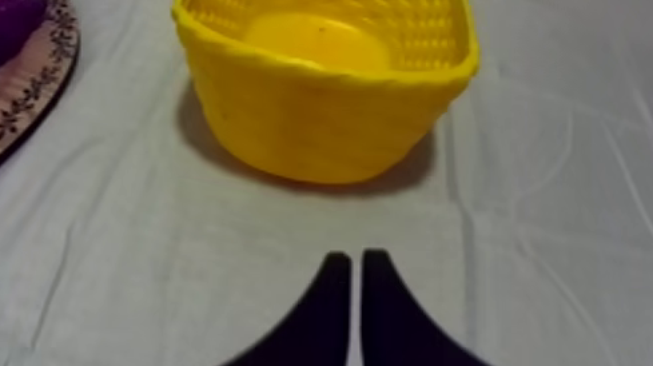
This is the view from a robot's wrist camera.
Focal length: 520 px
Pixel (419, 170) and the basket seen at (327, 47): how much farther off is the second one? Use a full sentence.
How much farther the basket seen at (327, 47) is than pixel (419, 170) from the camera: 7 cm.
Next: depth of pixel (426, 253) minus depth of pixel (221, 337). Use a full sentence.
Taking pixel (221, 337) as the reference, pixel (426, 253) is farther away by 6 cm.
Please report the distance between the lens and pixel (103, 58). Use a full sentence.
The camera sees pixel (103, 58) at a depth of 38 cm.
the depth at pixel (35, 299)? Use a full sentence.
The camera sees pixel (35, 299) at a depth of 25 cm.
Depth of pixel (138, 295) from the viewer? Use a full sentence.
Seen from the camera, pixel (138, 295) lies at a depth of 27 cm.
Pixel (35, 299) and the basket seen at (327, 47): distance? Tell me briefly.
Straight-line distance, pixel (35, 299) to the basket seen at (327, 47): 31 cm.
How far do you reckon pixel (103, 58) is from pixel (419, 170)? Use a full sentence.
The straight-line distance between pixel (103, 58) and pixel (419, 170) is 26 cm.
